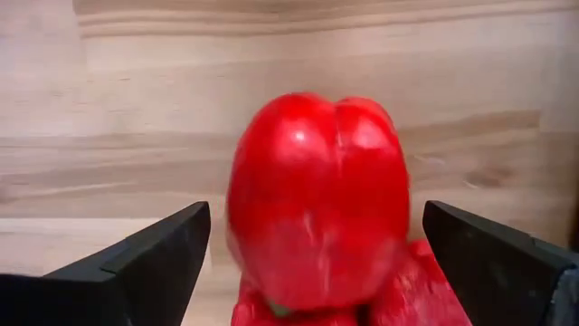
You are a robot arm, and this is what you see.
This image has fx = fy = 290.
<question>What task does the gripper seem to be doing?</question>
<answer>It seems to be picking up or setting down a red pepper.</answer>
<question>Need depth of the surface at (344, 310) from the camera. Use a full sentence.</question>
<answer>From the lens, the surface at (344, 310) is about 12.7 centimeters away.</answer>
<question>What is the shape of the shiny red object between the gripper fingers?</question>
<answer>Rounded, blocky and lobed</answer>
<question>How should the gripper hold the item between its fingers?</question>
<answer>Gently, by its sides, without squeezing hard</answer>
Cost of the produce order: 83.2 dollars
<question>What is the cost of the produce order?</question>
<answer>83.2 dollars</answer>
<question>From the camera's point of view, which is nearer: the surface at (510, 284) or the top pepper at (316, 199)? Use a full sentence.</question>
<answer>When the surface at (510, 284) and the top pepper at (316, 199) are compared by distance to the camera, the closer is the surface at (510, 284).</answer>
